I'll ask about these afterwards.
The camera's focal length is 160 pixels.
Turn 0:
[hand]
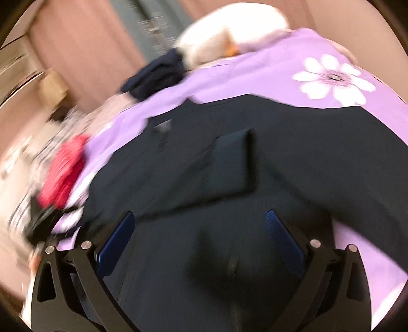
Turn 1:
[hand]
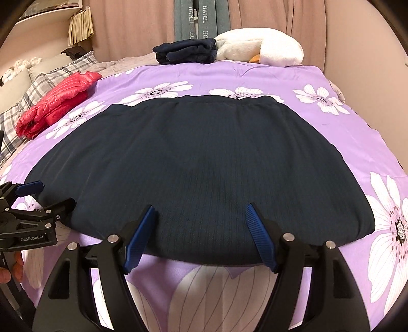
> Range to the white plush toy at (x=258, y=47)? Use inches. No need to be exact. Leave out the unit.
21
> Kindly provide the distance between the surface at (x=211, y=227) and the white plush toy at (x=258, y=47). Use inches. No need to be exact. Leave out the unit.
31
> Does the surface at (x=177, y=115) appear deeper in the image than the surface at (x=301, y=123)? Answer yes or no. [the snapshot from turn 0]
Yes.
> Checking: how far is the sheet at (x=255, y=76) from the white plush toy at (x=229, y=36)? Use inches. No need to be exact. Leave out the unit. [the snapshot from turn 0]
8
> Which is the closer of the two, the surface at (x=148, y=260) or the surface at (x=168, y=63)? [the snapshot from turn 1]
surface at (x=148, y=260)
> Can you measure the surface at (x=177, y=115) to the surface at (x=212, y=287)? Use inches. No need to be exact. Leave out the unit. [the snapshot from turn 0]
16
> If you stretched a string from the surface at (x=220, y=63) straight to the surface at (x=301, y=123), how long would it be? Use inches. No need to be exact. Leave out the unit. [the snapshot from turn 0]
16
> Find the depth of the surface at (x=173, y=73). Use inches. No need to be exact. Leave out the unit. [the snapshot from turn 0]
19
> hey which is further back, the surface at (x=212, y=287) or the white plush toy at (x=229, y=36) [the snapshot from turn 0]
white plush toy at (x=229, y=36)
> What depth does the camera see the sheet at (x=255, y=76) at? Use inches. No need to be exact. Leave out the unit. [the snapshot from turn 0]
16
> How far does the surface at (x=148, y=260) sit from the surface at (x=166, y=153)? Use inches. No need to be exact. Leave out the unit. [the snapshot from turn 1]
5
